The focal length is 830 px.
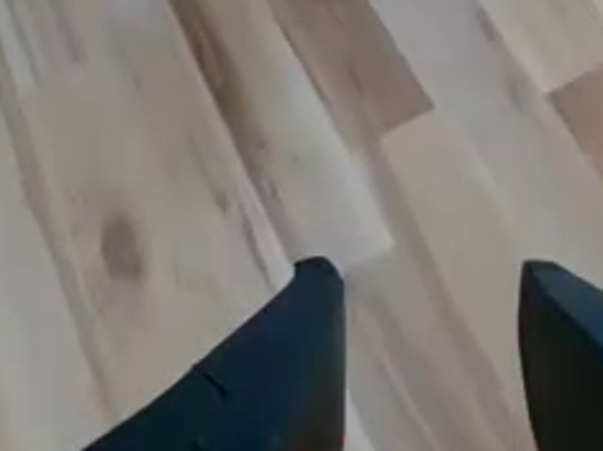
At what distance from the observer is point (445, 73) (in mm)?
370

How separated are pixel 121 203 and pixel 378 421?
153mm

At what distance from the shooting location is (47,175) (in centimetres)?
40.1

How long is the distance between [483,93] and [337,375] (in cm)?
29.1

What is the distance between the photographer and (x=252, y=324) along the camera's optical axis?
8.5 cm

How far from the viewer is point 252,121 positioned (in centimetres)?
38.5

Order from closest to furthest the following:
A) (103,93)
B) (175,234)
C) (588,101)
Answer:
1. (588,101)
2. (175,234)
3. (103,93)

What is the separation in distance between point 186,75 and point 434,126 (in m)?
0.12

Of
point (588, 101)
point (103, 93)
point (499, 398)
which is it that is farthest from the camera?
point (103, 93)

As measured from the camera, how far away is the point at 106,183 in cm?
39.1

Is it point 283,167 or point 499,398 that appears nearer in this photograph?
point 499,398

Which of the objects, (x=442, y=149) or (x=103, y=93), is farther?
(x=103, y=93)

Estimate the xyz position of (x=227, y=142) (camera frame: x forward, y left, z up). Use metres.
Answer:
(0.384, 0.033, 0.039)

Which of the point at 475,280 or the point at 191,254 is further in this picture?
the point at 191,254

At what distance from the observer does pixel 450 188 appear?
1.151ft

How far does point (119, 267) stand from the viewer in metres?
0.38

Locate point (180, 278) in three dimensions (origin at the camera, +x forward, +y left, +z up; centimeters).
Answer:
(36.6, 5.1, -2.2)

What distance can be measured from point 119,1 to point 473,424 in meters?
0.27

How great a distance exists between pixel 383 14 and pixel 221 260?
0.14 m

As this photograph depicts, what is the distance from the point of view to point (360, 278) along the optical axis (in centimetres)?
34.7

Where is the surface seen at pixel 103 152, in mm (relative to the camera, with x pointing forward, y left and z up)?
(398, 92, 35)

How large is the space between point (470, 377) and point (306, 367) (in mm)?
260

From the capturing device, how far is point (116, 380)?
0.36 m
